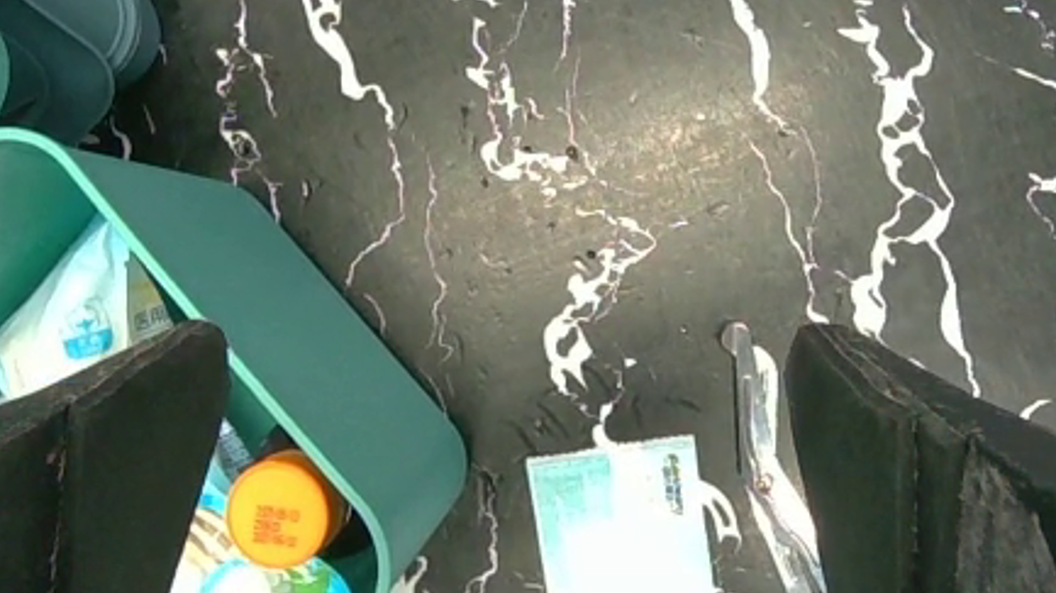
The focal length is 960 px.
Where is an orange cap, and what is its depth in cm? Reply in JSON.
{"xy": [288, 508], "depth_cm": 24.9}
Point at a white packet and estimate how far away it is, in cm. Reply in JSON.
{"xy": [98, 306], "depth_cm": 28.4}
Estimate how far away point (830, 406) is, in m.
0.13
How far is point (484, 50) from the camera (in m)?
0.35
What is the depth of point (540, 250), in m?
0.34
